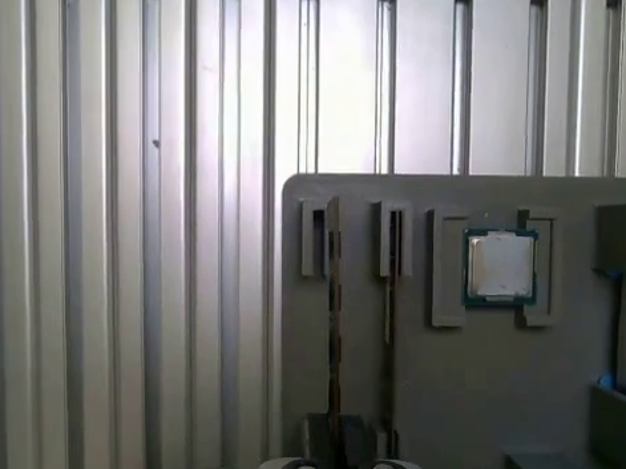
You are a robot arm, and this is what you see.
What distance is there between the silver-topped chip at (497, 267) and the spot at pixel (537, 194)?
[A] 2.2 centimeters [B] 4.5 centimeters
B
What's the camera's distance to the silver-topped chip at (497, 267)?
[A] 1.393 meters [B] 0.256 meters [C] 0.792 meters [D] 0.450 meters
B
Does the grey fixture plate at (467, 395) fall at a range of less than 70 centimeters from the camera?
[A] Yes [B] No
A
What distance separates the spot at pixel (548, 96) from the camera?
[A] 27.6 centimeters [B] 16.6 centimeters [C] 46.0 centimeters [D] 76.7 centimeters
A
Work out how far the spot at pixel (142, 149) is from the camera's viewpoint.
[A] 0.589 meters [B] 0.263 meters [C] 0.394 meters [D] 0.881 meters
B
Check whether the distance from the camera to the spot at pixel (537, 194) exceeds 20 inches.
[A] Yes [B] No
B
